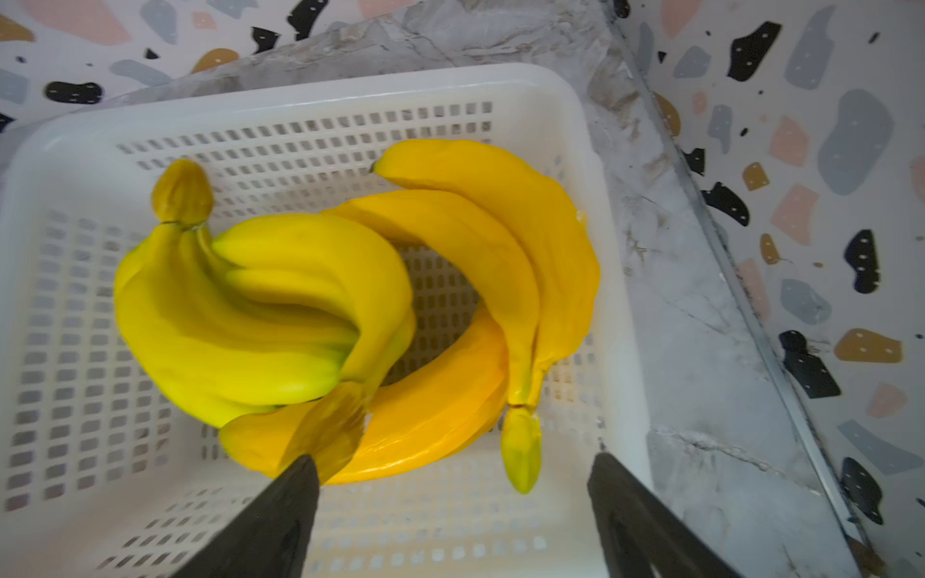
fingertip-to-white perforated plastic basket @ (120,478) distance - 25cm
